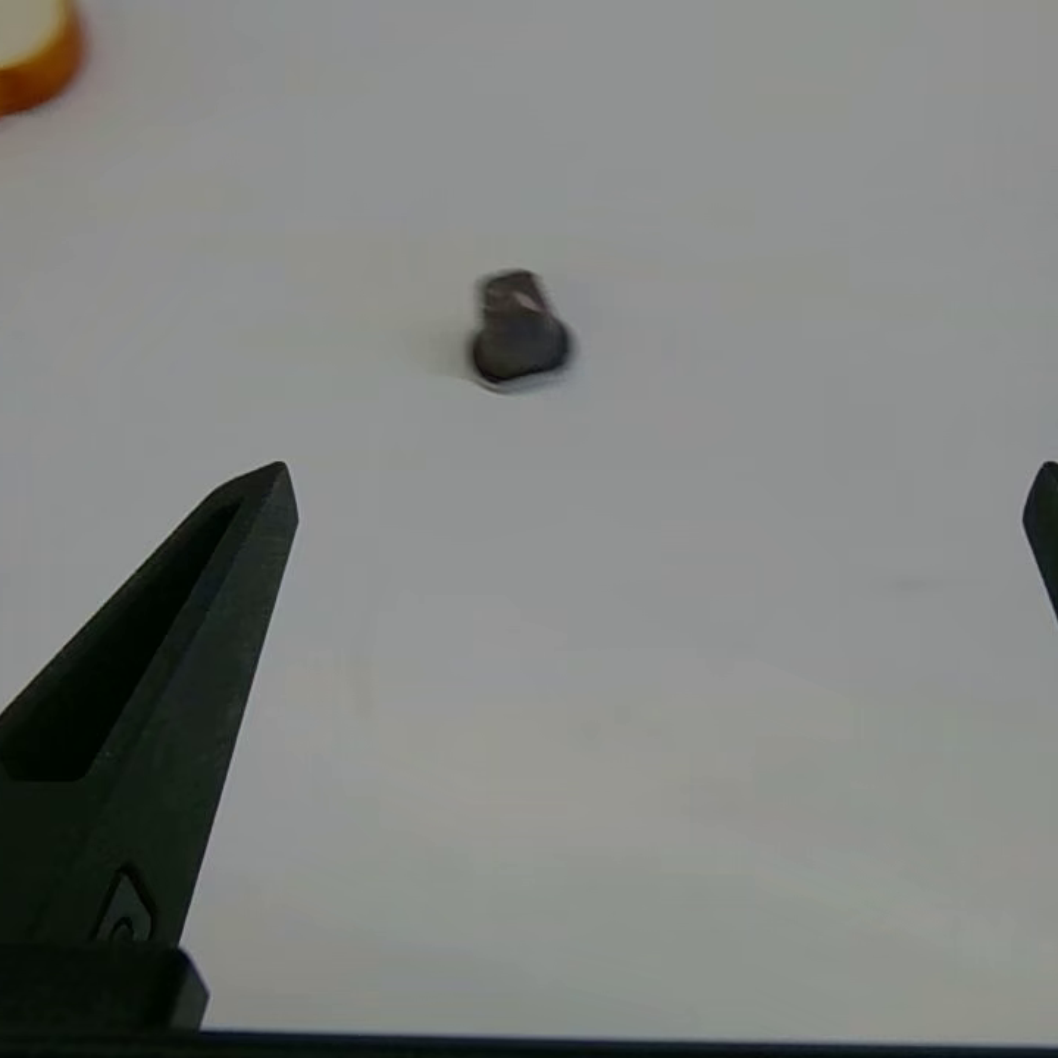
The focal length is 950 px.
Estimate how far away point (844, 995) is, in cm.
20.3
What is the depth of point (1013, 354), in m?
0.30
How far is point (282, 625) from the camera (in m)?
0.26
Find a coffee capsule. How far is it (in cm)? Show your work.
Pixel: (516, 331)
Opposite edges: (498, 272), (527, 377)
Size in the image = sqrt((527 - 498)**2 + (377 - 272)**2) = 109 px
True size ~ 3.3 cm
Distance = focal length * true size / size in the image = 950 * 3.3 / 109 = 28.8 cm
